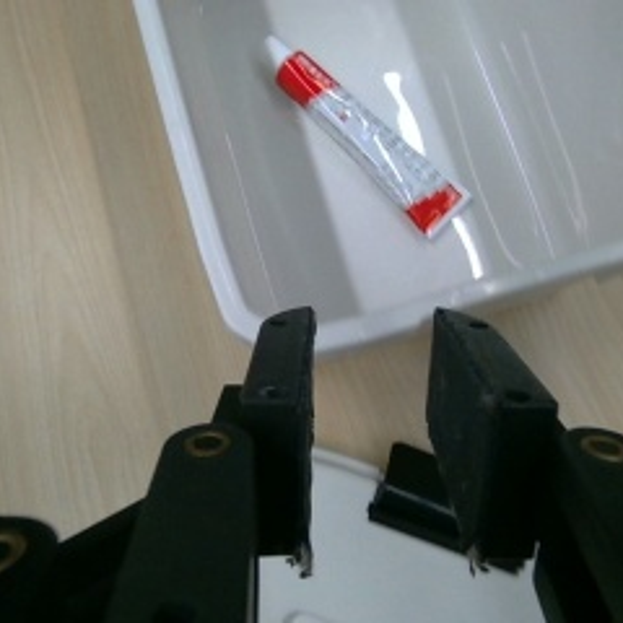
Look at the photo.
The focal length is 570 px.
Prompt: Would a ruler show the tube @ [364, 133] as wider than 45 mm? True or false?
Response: false

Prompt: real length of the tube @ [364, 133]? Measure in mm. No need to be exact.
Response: It's 140 mm long.

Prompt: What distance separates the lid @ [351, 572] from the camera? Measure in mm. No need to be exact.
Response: Roughly 241 mm.

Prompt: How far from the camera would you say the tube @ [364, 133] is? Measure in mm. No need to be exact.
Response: The tube @ [364, 133] sits about 302 mm away.

